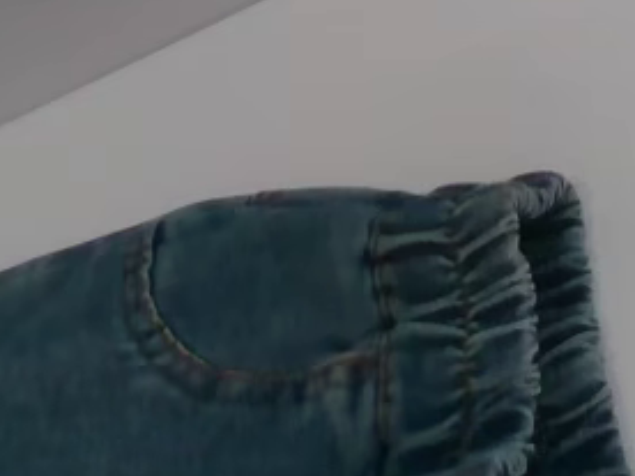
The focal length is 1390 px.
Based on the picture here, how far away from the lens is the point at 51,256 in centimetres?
51.3

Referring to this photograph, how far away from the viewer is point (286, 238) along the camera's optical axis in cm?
44.7

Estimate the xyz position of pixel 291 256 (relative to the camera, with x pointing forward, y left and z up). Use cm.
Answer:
(44.3, 0.8, -0.6)

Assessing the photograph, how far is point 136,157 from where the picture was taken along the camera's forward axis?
0.53 m

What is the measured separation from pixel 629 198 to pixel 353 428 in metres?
0.10

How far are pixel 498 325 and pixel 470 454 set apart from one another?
40 millimetres

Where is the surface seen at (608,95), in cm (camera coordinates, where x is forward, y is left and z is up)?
(43.0, -9.1, 4.5)

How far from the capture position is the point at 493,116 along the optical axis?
450mm

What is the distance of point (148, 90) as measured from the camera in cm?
54.9

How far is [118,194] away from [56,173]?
3.9cm

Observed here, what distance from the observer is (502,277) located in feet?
1.28

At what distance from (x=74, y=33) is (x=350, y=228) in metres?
0.16

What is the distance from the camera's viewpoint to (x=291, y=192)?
0.46m

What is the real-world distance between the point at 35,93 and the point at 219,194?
0.11 meters

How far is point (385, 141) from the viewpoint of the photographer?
0.47 m

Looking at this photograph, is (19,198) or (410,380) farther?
(19,198)

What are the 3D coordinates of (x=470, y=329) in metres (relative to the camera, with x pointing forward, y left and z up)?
(0.390, -0.043, -0.026)

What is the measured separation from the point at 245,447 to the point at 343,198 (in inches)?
3.26

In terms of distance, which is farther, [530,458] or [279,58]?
[279,58]

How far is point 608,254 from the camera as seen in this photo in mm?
400
